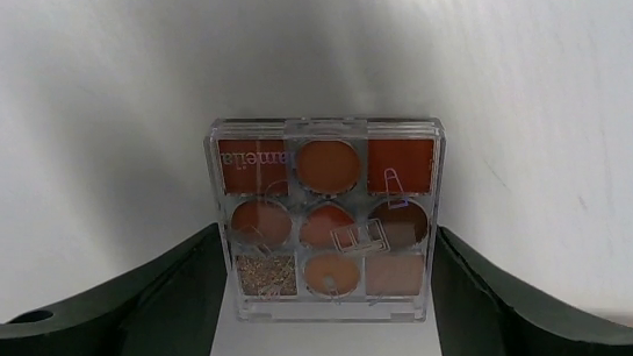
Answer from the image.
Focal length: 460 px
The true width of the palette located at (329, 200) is 6 cm.
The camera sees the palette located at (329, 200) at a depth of 13 cm.
